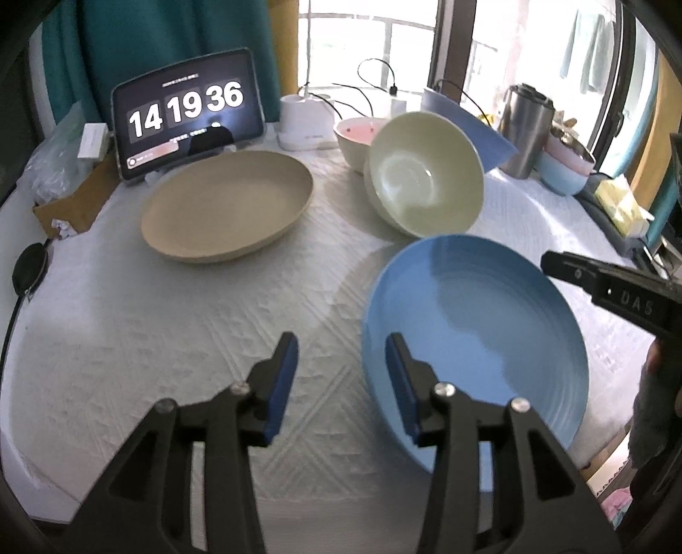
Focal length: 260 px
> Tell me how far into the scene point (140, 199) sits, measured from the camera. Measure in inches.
About 11.0 in.
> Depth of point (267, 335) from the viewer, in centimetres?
The camera is 18.0 cm from point (267, 335).
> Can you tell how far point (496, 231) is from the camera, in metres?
That's 0.266 m.
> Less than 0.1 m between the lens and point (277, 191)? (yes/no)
No
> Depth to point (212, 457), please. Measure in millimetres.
48 mm from the camera.
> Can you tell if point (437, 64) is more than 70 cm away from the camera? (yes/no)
No
